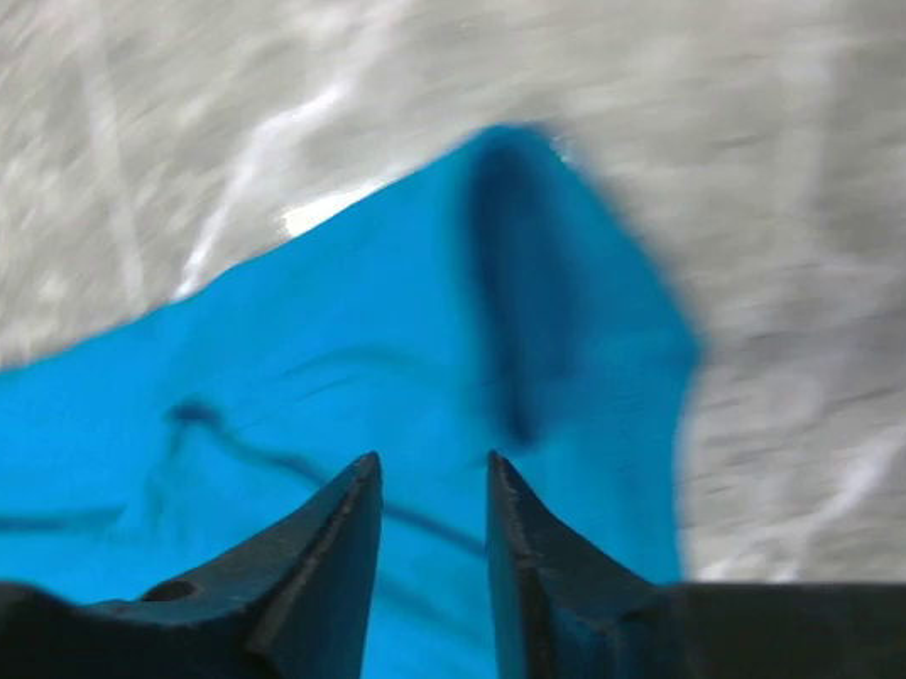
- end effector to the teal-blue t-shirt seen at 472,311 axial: 5.9 cm
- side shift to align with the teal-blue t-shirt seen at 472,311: Right by 1.0 cm
